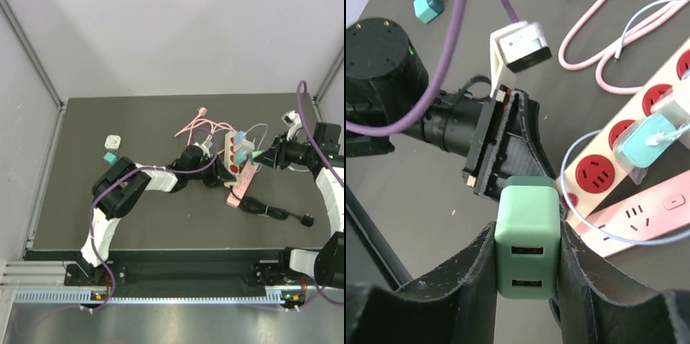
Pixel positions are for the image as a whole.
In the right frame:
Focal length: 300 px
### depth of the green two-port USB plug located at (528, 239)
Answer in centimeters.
Approximately 12cm

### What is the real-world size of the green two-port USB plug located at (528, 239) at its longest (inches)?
Approximately 2in

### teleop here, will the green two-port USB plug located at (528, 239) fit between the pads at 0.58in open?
No

